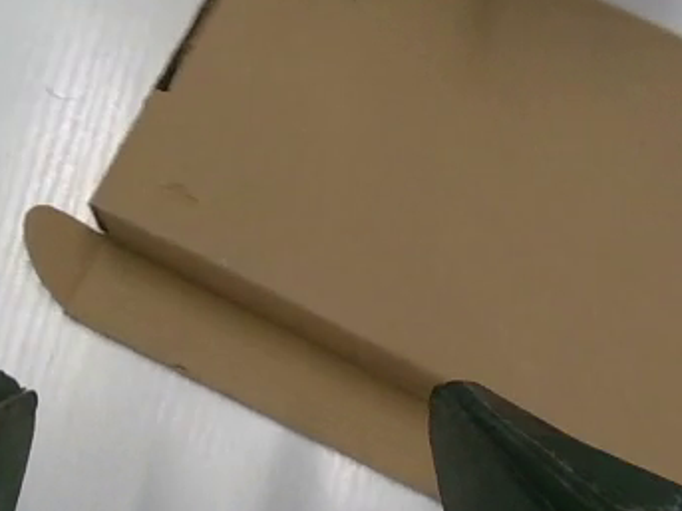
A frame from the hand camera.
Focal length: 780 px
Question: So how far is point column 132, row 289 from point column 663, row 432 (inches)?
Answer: 6.2 in.

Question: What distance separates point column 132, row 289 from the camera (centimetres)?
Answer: 23.9 cm.

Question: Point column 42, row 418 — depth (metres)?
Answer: 0.227 m.

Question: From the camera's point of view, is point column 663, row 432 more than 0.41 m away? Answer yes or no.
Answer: No.

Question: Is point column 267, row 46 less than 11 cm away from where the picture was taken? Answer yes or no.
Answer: No.

